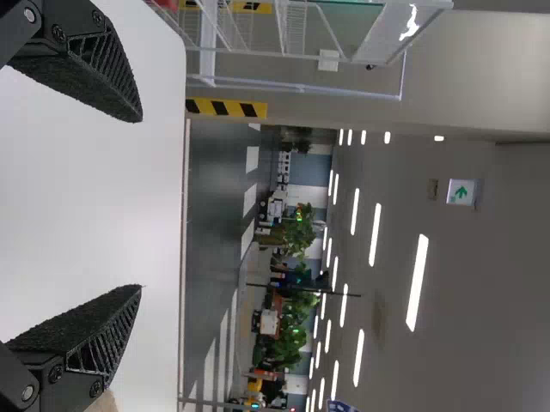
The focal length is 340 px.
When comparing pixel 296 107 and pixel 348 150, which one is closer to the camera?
pixel 296 107

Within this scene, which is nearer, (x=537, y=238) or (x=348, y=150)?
(x=537, y=238)

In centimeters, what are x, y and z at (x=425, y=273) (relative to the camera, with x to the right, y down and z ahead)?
(183.5, 85.9, 407.1)

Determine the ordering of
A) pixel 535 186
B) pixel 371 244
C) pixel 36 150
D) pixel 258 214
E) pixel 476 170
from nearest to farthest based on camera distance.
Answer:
pixel 36 150 < pixel 535 186 < pixel 476 170 < pixel 371 244 < pixel 258 214

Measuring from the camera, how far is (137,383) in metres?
0.54

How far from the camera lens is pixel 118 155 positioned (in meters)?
0.42

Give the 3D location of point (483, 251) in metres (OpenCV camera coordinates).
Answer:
(1.823, 0.431, 2.919)

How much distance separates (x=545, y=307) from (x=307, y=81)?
7.067 feet

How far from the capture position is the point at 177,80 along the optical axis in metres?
0.60

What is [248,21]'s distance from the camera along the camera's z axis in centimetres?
208.3

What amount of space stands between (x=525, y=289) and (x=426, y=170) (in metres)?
2.23

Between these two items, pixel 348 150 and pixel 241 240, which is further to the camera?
pixel 348 150

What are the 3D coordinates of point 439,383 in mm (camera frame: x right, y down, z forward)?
(1719, 1884, 3476)

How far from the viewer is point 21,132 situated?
27.1 centimetres

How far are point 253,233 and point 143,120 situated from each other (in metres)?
8.49

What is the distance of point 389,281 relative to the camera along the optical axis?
543.9 cm

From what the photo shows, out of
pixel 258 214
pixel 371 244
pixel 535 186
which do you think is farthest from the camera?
pixel 258 214

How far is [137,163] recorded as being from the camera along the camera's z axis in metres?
0.48

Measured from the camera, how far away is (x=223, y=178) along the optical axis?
15.753ft

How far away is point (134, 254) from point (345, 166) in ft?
31.10

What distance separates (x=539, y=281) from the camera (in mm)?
2272

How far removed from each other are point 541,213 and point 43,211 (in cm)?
284.7

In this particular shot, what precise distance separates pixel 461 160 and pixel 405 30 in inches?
103.09
